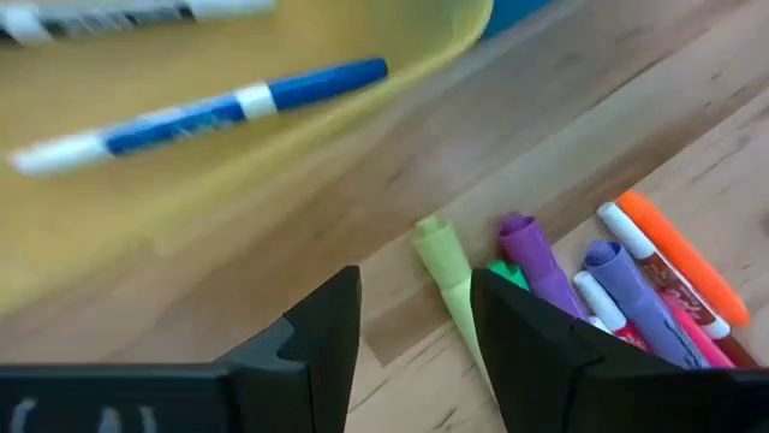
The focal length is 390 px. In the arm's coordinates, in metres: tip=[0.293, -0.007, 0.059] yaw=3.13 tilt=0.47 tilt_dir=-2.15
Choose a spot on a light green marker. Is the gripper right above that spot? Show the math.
Light green marker: at (443, 267)
Spot straight below the gripper: (385, 275)
Gap right in the picture ≈ 0.019 m
Gap up in the picture ≈ 0.004 m
Picture right, in the arm's axes = (cos(yaw), sin(yaw)) = (cos(3.13), sin(3.13)) = (-1.000, 0.012)
Picture up, in the arm's axes = (-sin(yaw), cos(yaw)) = (-0.012, -1.000)
Move = gap right × picture right + gap up × picture up = 0.019 × (-1.000, 0.012) + 0.004 × (-0.012, -1.000) = (-0.019, -0.004) m
Target = tip + move = (0.293, -0.007) + (-0.019, -0.004) = (0.274, -0.011) m
Length of the move = √((-0.019)² + (-0.004)²) = 0.019 m
Lined up (within 0.02 m)? 0.019 < 0.02, so yes
